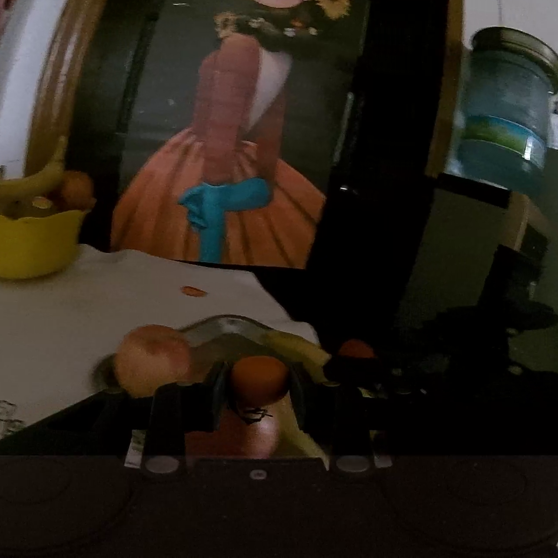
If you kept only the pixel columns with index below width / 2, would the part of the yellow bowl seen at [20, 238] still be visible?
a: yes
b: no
a
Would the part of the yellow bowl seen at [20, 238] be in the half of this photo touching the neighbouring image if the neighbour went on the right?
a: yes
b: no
b
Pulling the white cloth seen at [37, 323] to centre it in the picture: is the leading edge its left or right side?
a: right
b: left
a
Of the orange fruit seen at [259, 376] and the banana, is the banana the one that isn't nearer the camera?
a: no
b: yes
b
